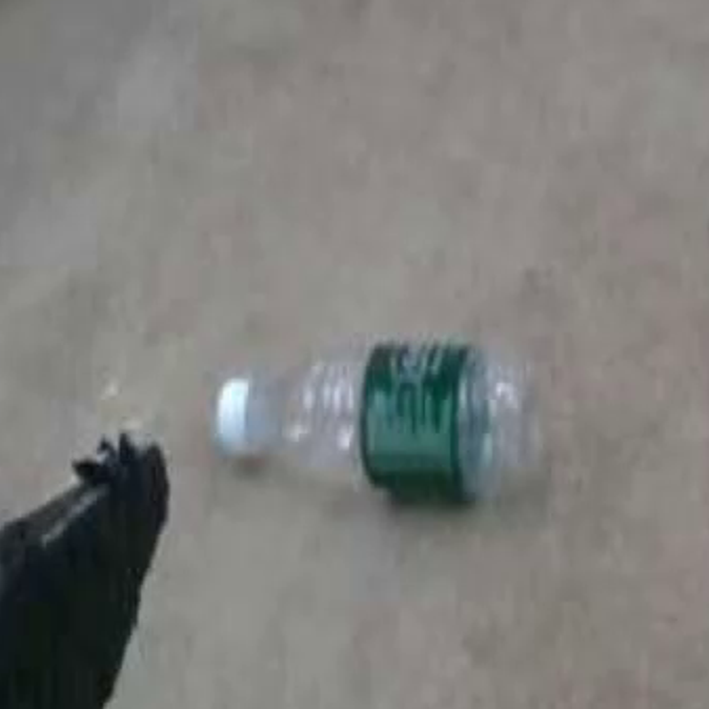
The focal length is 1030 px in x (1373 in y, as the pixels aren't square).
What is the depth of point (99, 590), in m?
0.103
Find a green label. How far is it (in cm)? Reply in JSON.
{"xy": [413, 459], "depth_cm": 52.4}
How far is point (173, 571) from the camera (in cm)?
54.6
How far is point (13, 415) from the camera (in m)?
0.625
